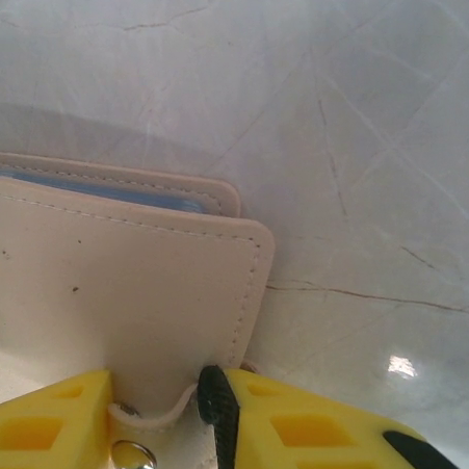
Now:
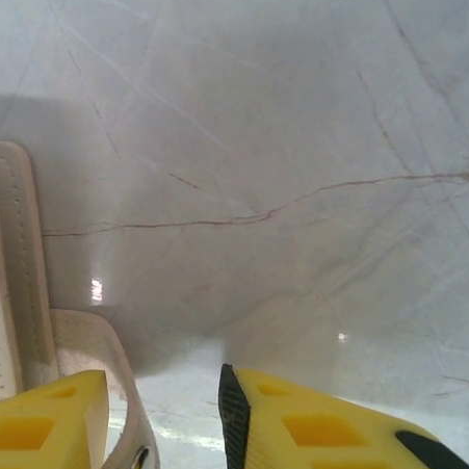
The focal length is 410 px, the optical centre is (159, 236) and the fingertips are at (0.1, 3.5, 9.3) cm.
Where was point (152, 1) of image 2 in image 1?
[442, 61]
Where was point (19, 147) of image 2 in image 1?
[235, 190]
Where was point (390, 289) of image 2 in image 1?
out of view
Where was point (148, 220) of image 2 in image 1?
[359, 289]
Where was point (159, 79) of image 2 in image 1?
[422, 146]
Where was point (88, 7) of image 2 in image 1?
[358, 58]
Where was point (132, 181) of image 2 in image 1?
[354, 246]
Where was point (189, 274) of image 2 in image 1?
[393, 351]
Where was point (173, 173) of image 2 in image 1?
[406, 247]
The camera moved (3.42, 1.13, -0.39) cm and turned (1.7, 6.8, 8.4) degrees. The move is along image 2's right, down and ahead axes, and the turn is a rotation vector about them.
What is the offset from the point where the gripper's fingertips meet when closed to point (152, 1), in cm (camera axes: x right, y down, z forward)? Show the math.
Same point in image 1: (442, 61)
Lens distortion: small
Corrected for the turn = (442, 61) rotated by (-1.7, -6.8, -8.4) degrees = (348, 53)
Parallax in x = 348 − 152 = 196 px
Pixels from centre = 348 − 159 = 189 px
Depth = (focal length × move right − pixels from centre × move ahead) ÷ parallax = (410 × 3.42 − 189 × (-0.39)) ÷ 196 = (1402.2 − (-73.71)) ÷ 196 = 1475.91 ÷ 196 = 7.5 cm
Right of the camera = (x − centre x) × depth ÷ focal length = (152 − 159) × 7.5 ÷ 410 = -0.1 cm
Down from the camera = (y − centre y) × depth ÷ focal length = (1 − 236) × 7.5 ÷ 410 = -4.3 cm
From the fingertips = (right, down, depth) − fingertips = (-0.1, -4.3, 7.5) − (0.1, 3.5, 9.3) = (-0.2, -7.8, -1.8) cm
Is that point where the fingertips would close? no
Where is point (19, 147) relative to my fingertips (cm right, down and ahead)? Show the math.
Same point in image 1: (235, 190)
Lens distortion: small
Corrected for the turn = (235, 190) rotated by (-1.7, -6.8, -8.4) degrees = (179, 196)
Parallax in x = 179 − 19 = 160 px
Pixels from centre = 179 − 159 = 20 px
Depth = (focal length × move right − pixels from centre × move ahead) ÷ parallax = (410 × 3.42 − 20 × (-0.39)) ÷ 160 = (1402.2 − (-7.8)) ÷ 160 = 1410 ÷ 160 = 8.8 cm
Right of the camera = (x − centre x) × depth ÷ focal length = (19 − 159) × 8.8 ÷ 410 = -3.0 cm
Down from the camera = (y − centre y) × depth ÷ focal length = (147 − 236) × 8.8 ÷ 410 = -1.9 cm
From the fingertips = (right, down, depth) − fingertips = (-3.0, -1.9, 8.8) − (0.1, 3.5, 9.3) = (-3.1, -5.4, -0.5) cm
Is that point where the fingertips would close? no
